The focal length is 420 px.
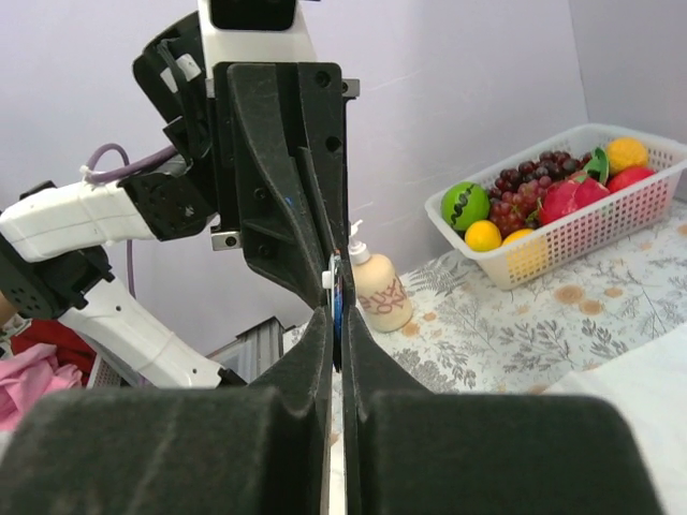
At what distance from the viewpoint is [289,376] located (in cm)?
8.5

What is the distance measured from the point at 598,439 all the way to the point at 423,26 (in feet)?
2.615

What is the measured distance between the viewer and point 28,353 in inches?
31.45

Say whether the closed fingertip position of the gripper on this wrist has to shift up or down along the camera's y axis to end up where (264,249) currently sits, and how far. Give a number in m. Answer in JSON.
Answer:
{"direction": "up", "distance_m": 0.026}

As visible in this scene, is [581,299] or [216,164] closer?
[216,164]

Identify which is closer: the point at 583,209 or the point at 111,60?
the point at 583,209

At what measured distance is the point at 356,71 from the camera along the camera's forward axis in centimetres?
72.0

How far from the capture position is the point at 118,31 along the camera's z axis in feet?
2.080

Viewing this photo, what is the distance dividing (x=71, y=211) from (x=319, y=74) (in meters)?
0.287

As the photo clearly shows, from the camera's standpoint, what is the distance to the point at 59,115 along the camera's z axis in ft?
2.199

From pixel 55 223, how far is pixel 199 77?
22.7cm

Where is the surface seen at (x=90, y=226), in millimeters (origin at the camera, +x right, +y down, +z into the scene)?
(-226, -32, 374)

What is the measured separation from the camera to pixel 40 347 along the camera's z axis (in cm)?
83.4

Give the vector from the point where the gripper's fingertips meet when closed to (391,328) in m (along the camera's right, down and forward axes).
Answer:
(0.080, 0.092, 0.556)

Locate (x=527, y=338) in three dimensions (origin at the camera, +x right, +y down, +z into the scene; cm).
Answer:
(25.3, 10.5, 57.7)

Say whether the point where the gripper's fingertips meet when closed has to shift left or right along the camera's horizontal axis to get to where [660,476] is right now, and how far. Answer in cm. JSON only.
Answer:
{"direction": "right", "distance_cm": 29.4}

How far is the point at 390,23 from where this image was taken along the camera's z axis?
0.695 m

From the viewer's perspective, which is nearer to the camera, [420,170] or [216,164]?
[216,164]

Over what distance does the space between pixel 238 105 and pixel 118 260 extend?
658mm

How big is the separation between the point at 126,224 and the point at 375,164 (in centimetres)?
52.5

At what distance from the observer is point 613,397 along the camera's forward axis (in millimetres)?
459

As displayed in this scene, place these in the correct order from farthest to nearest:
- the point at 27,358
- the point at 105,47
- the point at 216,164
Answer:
the point at 27,358
the point at 105,47
the point at 216,164

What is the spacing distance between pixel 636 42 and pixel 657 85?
0.073m

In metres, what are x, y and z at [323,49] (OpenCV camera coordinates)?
(-0.034, -0.353, 0.698)

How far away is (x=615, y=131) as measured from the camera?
708mm

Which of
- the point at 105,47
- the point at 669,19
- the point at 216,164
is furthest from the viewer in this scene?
the point at 105,47

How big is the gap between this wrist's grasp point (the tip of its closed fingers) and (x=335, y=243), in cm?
3.8
